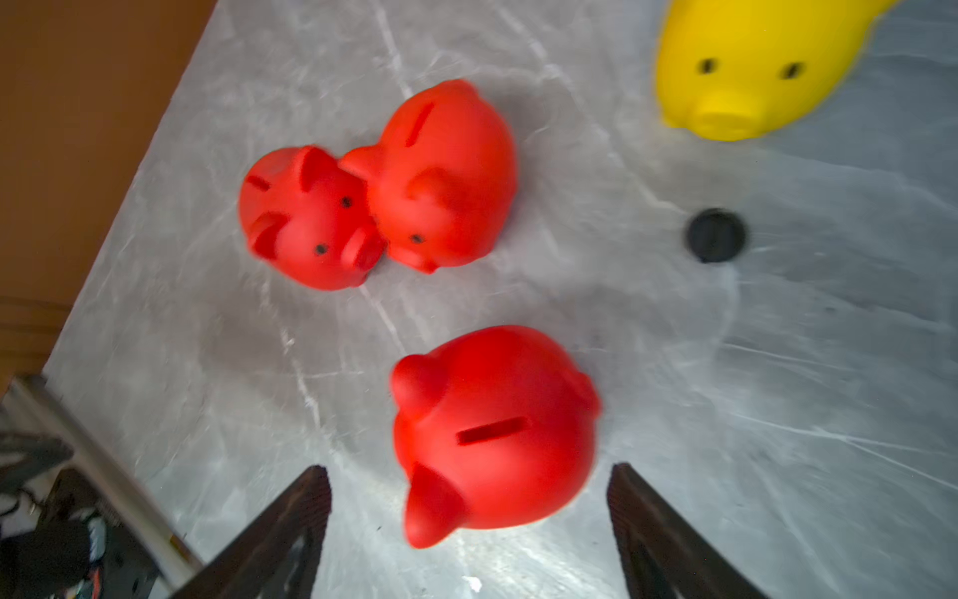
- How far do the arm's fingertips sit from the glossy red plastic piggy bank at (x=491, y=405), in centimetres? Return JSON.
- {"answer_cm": 6.2}
